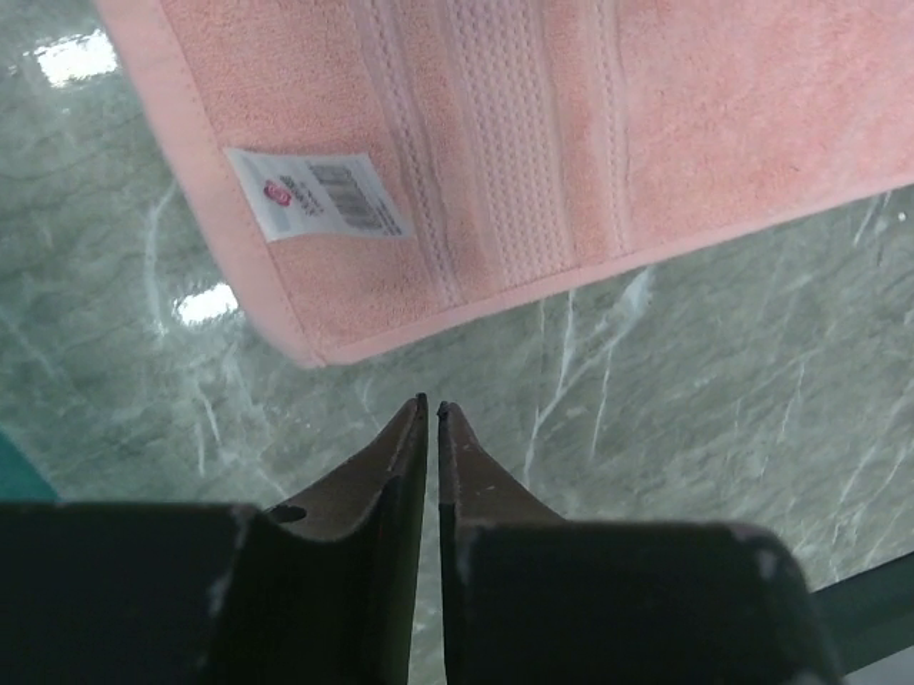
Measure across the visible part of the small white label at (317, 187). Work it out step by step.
True span: about 2.3 cm
Edge pixels: (317, 156), (317, 233)
Span in pixels = 233 - 156 = 77 px
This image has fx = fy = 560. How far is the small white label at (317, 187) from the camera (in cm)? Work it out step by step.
Depth = focal length * true span / span in pixels = 560 * 2.3 / 77 = 16.7 cm
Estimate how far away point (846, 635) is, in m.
0.39
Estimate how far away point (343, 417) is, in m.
0.21
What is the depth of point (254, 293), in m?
0.18
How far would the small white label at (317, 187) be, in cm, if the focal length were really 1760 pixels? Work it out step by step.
Depth = focal length * true span / span in pixels = 1760 * 2.3 / 77 = 52.6 cm
